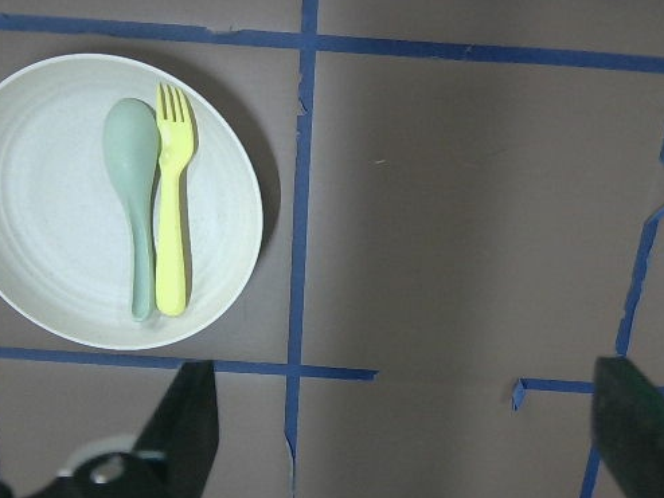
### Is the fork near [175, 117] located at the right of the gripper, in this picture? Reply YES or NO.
NO

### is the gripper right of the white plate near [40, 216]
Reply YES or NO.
YES

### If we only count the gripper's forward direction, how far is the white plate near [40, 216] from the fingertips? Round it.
roughly 27 cm

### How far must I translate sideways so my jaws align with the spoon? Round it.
16 cm left

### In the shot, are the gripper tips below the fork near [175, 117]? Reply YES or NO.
YES

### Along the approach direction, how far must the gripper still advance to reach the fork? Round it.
roughly 25 cm

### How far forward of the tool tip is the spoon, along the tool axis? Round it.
roughly 25 cm

